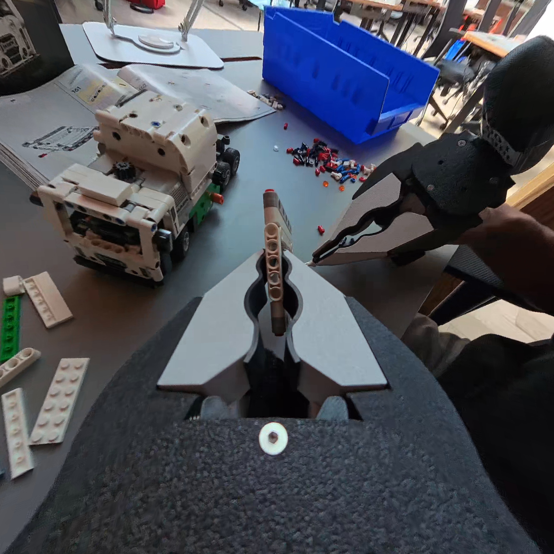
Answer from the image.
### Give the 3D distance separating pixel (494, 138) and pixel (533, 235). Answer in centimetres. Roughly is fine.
15 cm

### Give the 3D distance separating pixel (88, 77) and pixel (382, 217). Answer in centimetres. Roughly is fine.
41 cm

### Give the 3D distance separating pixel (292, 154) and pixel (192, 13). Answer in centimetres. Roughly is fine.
36 cm

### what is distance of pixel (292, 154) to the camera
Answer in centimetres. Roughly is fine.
36 cm

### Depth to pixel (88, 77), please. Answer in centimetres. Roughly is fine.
30 cm

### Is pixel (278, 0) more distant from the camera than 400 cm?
No

